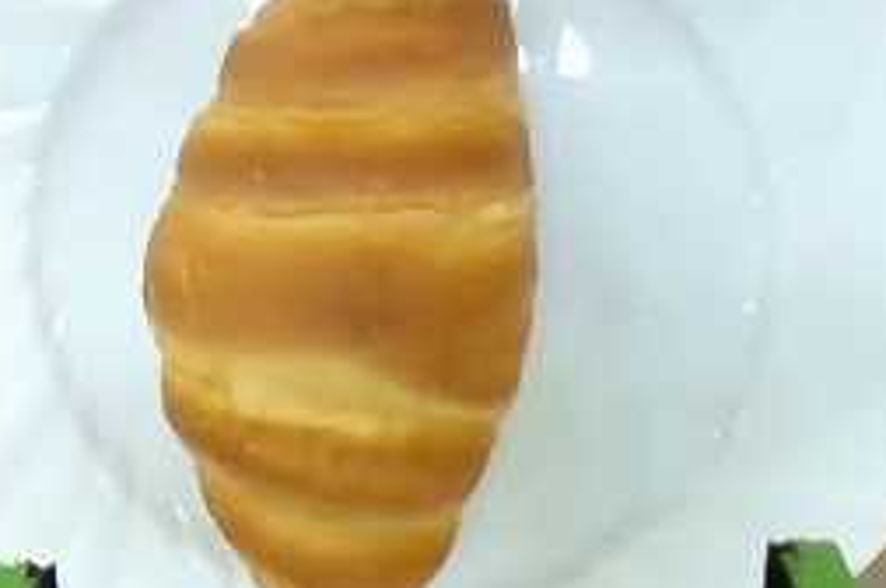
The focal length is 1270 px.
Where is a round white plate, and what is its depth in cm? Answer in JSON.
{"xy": [772, 5], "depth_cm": 21.8}
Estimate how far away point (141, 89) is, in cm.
23.9
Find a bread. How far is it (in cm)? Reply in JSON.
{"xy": [344, 253], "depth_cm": 20.3}
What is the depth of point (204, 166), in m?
0.215
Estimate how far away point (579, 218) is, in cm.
23.6
